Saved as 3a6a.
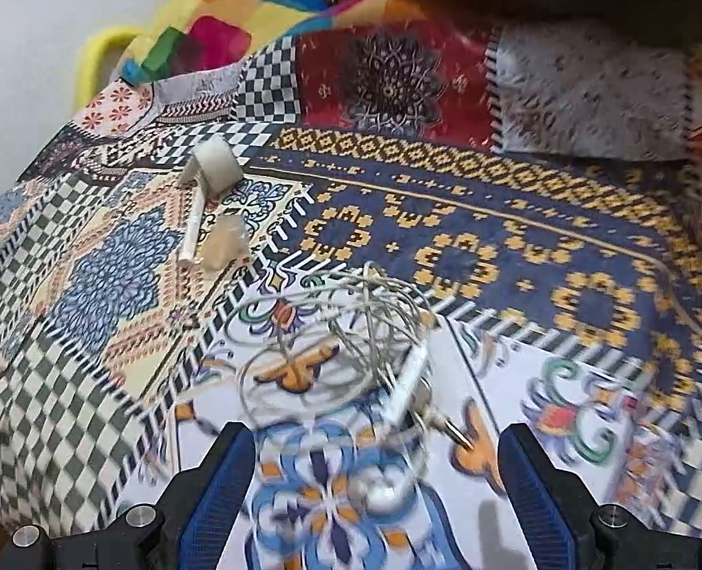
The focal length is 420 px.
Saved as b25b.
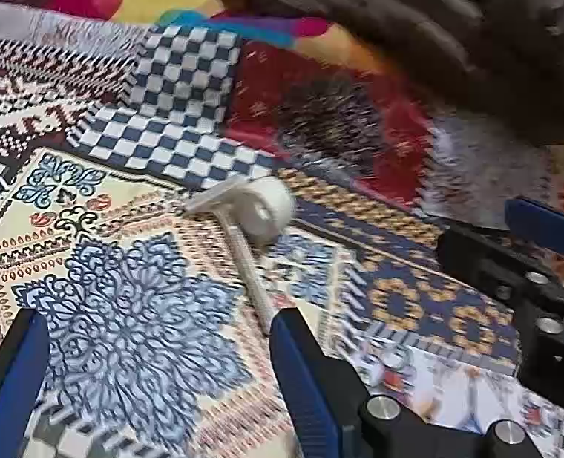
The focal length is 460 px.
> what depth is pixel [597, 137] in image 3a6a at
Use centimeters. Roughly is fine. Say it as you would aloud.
Twenty-five centimetres.
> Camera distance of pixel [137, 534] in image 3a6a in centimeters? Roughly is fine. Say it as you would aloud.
Six centimetres.
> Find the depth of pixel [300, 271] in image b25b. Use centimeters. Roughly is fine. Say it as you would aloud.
Thirty centimetres.
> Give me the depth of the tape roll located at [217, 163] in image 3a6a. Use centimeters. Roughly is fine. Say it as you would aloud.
Twenty-seven centimetres.
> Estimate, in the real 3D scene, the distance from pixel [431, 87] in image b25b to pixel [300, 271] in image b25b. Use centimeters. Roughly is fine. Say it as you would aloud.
Twenty-five centimetres.
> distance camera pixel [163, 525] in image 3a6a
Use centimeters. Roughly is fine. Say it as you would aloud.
Seven centimetres.
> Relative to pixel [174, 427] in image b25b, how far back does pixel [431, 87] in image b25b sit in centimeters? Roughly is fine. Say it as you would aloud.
Twenty-one centimetres.
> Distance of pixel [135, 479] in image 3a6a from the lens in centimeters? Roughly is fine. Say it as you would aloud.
Eighteen centimetres.
